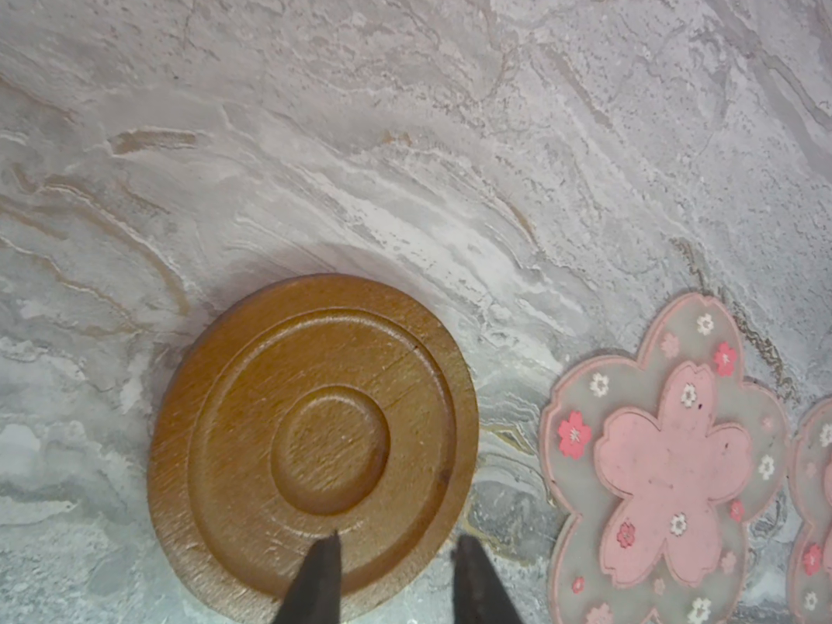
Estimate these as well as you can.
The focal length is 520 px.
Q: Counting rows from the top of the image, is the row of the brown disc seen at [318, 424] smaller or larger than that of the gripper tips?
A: smaller
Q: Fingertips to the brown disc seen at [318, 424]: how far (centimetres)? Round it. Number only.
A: 8
